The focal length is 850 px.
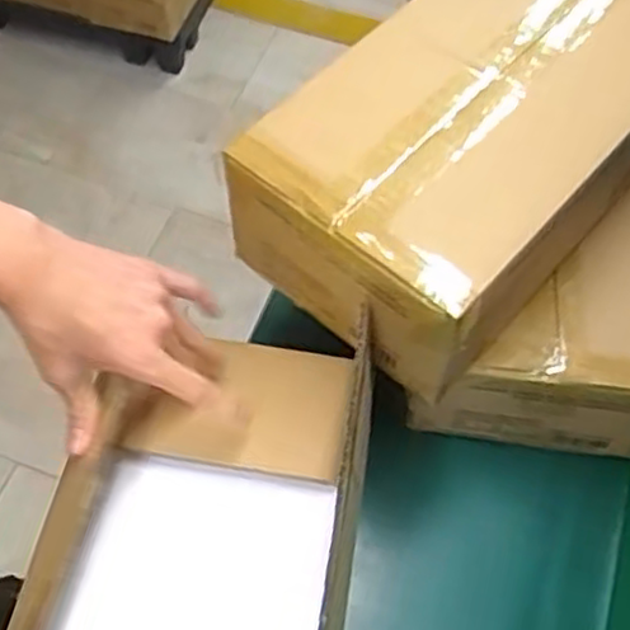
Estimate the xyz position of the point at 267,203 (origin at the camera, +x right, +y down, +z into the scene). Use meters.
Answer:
(-0.032, -0.075, 0.560)

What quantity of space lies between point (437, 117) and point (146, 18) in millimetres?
1289

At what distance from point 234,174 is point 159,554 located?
26.0cm

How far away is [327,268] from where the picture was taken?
56.1 cm

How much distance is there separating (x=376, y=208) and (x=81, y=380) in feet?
0.694

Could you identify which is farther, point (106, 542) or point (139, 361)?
point (106, 542)

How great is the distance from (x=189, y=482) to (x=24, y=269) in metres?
0.196

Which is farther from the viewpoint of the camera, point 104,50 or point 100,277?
point 104,50

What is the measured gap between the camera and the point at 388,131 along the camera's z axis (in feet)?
1.866

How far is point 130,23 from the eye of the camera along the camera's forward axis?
171.1 centimetres

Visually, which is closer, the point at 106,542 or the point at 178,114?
the point at 106,542

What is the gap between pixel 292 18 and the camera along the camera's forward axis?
6.463 ft

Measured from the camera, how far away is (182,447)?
57.3 centimetres

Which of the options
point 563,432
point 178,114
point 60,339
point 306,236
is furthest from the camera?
point 178,114

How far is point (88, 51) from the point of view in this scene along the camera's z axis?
1881mm

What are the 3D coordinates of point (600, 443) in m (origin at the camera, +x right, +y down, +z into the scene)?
(0.231, 0.103, 0.693)

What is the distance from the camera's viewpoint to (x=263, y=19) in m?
1.990

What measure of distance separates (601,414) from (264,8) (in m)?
1.625

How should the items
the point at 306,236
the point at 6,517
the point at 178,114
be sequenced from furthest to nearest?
the point at 178,114 > the point at 6,517 > the point at 306,236

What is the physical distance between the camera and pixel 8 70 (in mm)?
1879

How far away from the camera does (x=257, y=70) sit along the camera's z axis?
188.0 cm

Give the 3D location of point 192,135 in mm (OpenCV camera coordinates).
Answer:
(-266, -391, 1811)

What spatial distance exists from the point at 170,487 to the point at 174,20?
1364 millimetres
